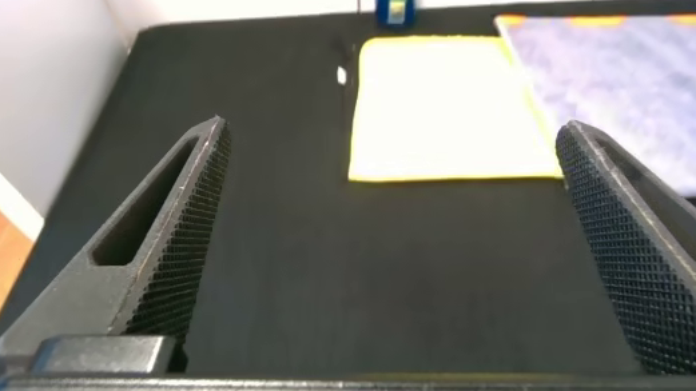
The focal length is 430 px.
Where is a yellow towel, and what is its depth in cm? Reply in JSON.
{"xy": [449, 110], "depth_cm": 53.1}
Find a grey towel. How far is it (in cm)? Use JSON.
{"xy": [664, 87], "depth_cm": 56.7}
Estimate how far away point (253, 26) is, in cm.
67.5
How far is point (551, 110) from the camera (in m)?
0.52
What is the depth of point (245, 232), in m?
0.42
